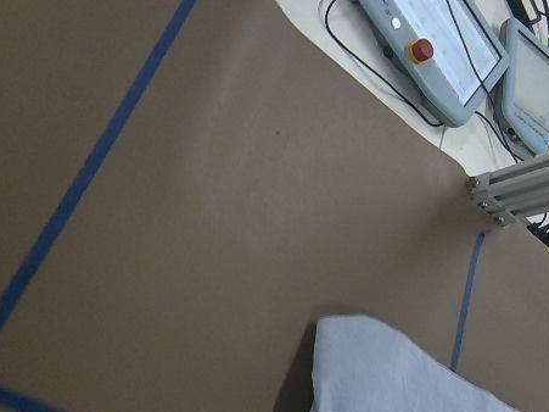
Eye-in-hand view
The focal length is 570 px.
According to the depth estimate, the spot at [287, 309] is 448 mm from the camera.
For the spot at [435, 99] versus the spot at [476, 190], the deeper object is the spot at [435, 99].
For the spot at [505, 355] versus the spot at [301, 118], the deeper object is the spot at [505, 355].
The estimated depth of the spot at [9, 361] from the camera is 324 mm.
